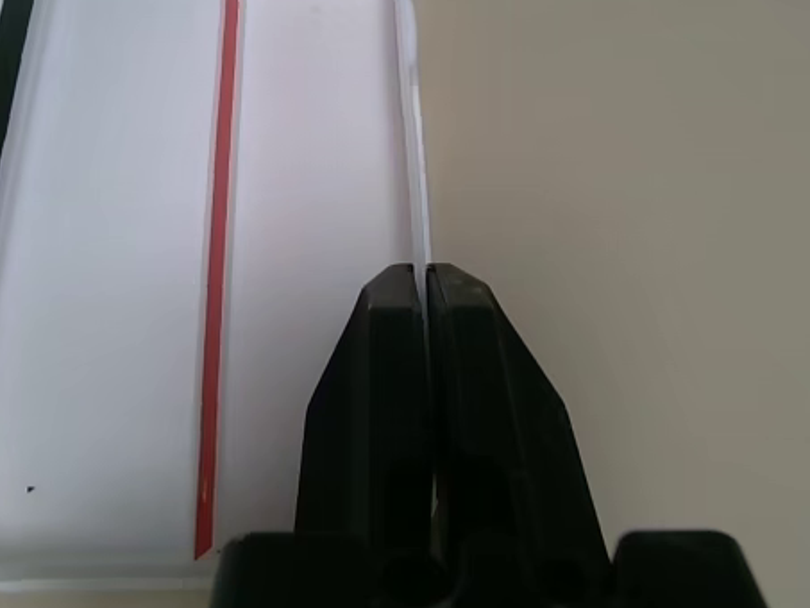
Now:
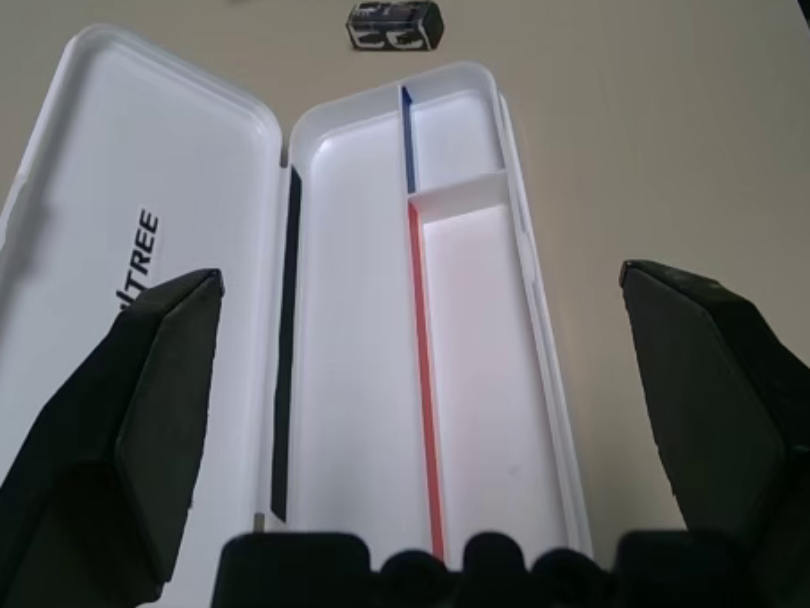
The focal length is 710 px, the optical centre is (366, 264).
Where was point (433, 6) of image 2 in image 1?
out of view
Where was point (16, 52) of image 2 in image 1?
out of view
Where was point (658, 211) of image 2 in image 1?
out of view
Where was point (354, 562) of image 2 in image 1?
on the gripper
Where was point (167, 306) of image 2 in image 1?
on the gripper
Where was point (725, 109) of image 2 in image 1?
out of view
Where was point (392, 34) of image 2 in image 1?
out of view
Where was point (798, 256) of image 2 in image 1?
out of view
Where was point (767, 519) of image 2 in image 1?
on the gripper
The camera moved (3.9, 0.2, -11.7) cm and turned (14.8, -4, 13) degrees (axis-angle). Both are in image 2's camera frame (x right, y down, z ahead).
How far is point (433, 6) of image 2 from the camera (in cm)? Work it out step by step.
In image 1: out of view, so can't triangulate
Depth by eye ≈ 31.4 cm
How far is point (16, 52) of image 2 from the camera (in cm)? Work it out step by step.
In image 1: out of view, so can't triangulate
Depth by eye ≈ 45.6 cm
